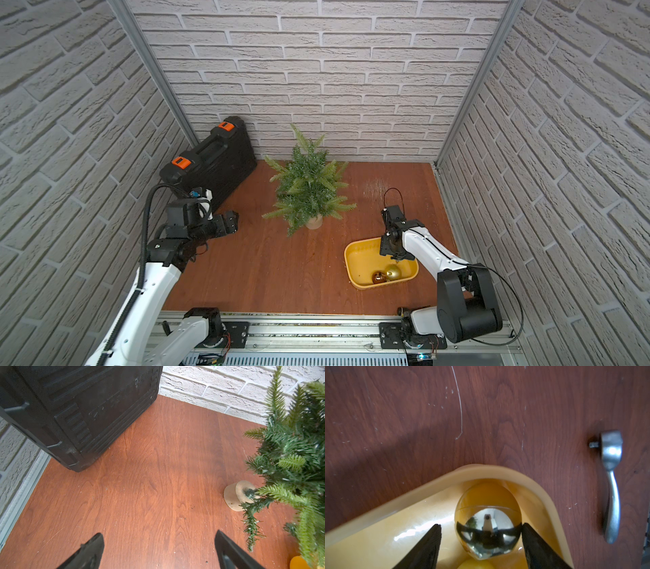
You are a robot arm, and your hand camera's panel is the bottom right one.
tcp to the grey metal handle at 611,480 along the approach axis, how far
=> 4.8 centimeters
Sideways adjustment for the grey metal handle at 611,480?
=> right: 14.7 centimeters
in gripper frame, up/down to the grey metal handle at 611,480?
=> up: 1.6 centimeters
